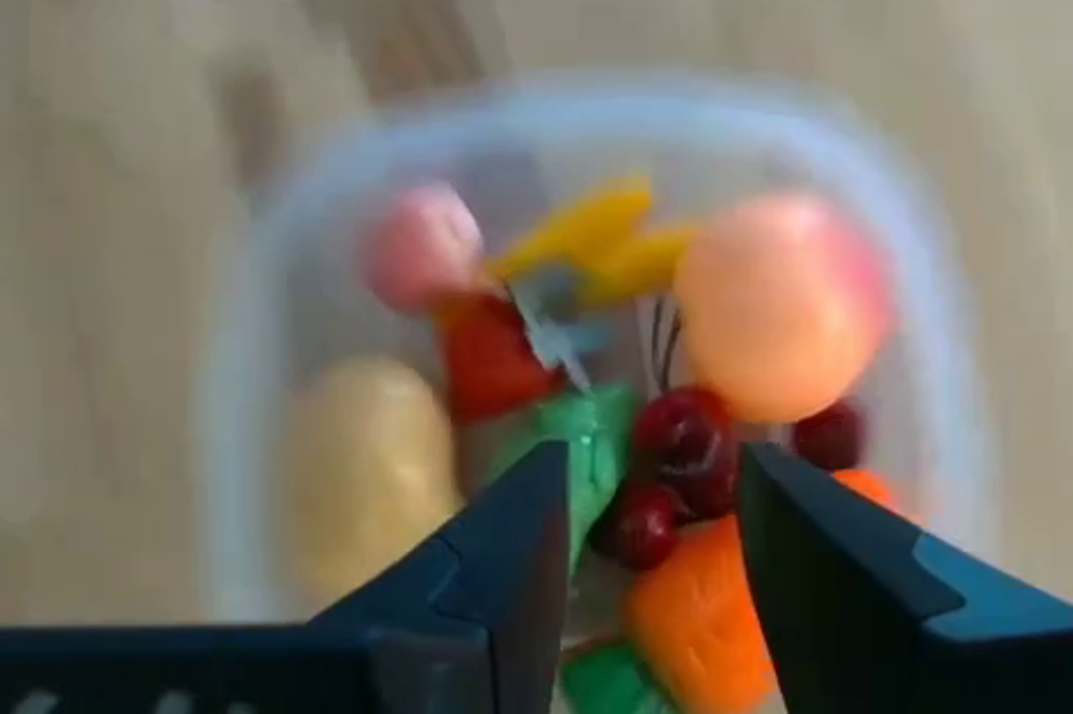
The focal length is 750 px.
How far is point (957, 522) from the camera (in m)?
0.199
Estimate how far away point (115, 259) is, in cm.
20.5
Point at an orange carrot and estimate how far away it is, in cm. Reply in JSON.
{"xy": [694, 625], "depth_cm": 16.2}
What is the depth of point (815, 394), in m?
0.164
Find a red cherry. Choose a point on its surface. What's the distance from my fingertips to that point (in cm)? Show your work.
Where the fingertips would meet: pixel (655, 471), depth ≈ 10.9 cm
Red cherry: pixel (632, 536), depth ≈ 17.0 cm
Ahead = object depth − fingertip depth = 17.0 − 10.9 = 6.1 cm
Right of the fingertips ≈ 0.1 cm
Down from the fingertips ≈ 2.5 cm
Total distance = √(ahead² + right² + down²) = √(6.1² + 0.1² + 2.5²) = 6.6 cm
